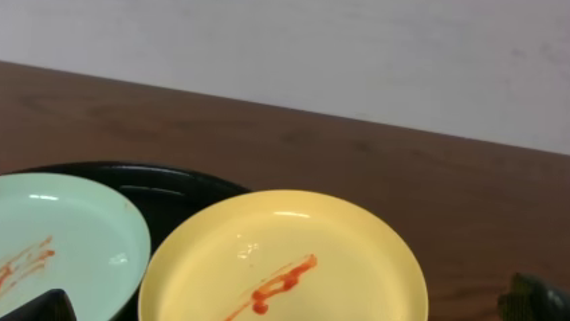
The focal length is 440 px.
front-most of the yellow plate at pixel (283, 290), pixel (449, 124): yellow plate at pixel (283, 290)
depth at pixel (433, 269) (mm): 378
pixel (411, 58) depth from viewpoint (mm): 575
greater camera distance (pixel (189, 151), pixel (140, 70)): pixel (140, 70)
